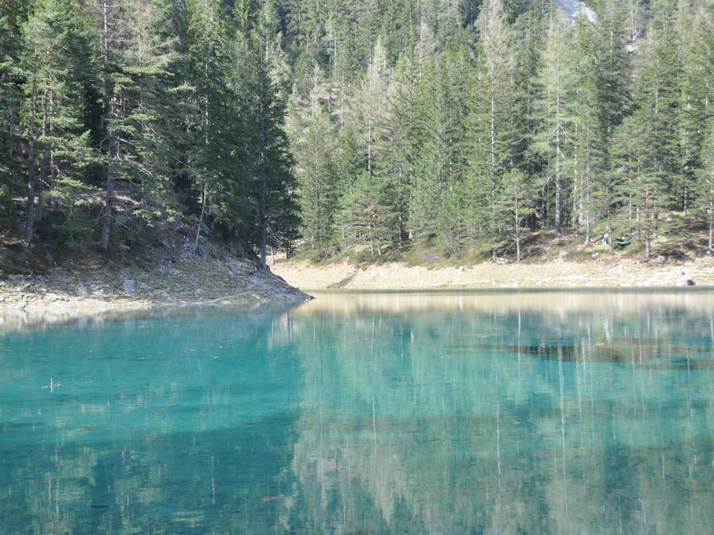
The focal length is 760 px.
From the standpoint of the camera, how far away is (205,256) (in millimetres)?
44883

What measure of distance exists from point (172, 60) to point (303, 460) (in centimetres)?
3669

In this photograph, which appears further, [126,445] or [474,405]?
[474,405]

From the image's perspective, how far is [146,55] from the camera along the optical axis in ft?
132

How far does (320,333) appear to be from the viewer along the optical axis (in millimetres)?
24639

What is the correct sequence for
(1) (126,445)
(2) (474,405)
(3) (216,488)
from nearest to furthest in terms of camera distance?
1. (3) (216,488)
2. (1) (126,445)
3. (2) (474,405)

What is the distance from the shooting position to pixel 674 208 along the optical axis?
68.9 meters

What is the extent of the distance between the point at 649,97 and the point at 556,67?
9885 millimetres

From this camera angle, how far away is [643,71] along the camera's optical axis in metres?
71.5

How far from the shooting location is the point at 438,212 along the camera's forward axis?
253ft

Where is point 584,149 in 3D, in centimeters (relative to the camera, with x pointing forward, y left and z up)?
(7043, -2096, 1085)

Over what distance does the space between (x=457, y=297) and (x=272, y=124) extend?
17.7 meters

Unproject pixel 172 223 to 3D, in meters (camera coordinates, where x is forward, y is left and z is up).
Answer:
(45.78, 11.14, 2.64)

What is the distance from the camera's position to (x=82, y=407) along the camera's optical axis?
40.5 ft

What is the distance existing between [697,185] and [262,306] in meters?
41.8

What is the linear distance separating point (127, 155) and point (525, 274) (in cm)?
3749

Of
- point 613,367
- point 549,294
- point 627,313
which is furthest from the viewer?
point 549,294

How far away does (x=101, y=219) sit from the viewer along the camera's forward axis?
1540 inches

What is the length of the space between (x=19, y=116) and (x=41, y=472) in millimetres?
32350

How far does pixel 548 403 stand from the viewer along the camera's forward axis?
1228 centimetres

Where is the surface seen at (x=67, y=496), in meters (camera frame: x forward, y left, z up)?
(7.60, 2.92, -2.31)

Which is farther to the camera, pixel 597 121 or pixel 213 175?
pixel 597 121

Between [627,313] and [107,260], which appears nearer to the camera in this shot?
[627,313]
